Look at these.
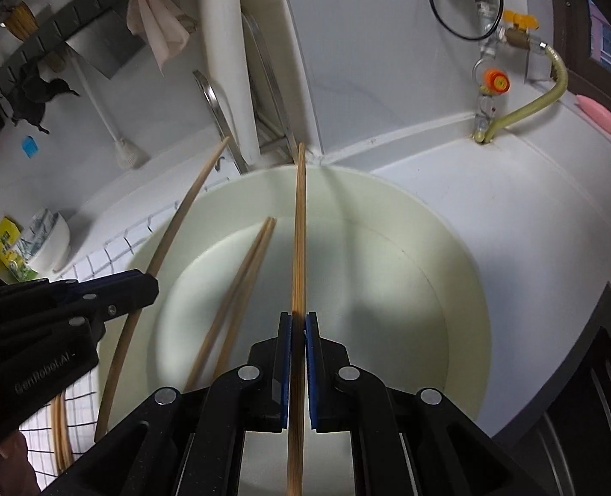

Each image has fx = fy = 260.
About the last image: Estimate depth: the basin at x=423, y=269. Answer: About 20.4 cm
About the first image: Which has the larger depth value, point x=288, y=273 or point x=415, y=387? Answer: Point x=288, y=273
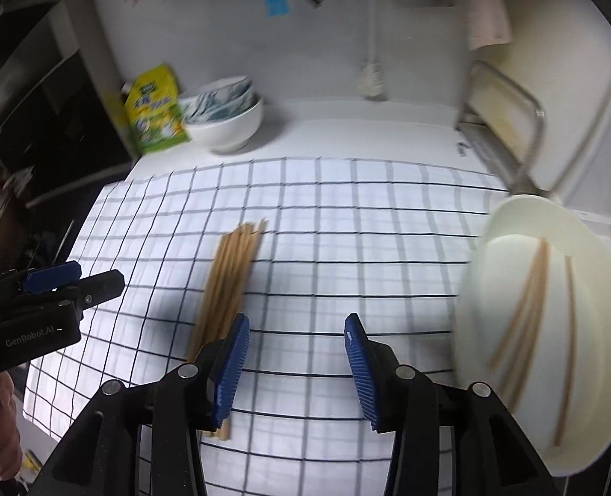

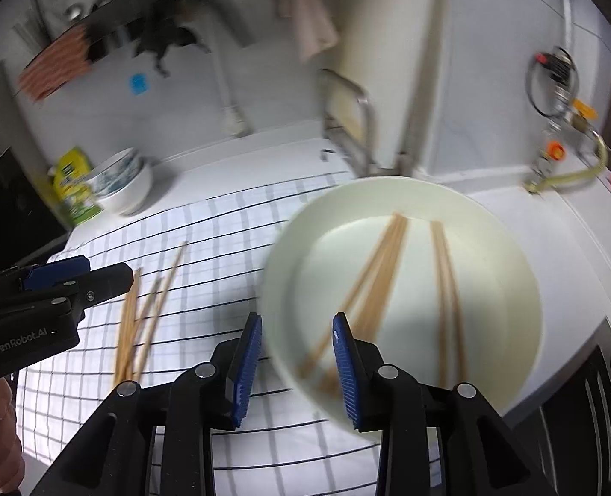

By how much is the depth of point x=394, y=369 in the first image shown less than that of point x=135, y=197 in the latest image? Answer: 26.2 cm
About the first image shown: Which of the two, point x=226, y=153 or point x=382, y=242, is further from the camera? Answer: Point x=226, y=153
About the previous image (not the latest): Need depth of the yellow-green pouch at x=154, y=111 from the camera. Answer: About 41.3 cm
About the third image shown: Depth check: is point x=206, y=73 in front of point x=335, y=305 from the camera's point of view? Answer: No
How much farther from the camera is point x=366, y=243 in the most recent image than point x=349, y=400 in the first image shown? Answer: 24.7 cm
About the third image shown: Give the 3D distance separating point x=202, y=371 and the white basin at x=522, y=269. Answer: About 31.3 cm
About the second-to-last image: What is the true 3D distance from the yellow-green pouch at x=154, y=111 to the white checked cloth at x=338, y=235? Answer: About 44.4 cm
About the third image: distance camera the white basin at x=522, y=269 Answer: About 21.9 cm
